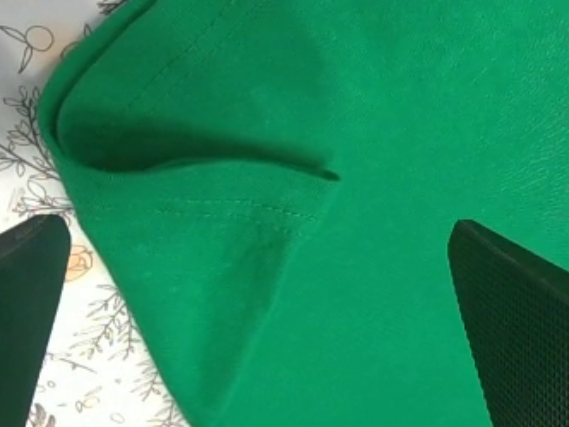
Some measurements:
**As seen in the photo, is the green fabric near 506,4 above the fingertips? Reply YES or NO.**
YES

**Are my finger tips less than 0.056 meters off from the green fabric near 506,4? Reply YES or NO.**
NO

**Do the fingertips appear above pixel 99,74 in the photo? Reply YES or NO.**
NO

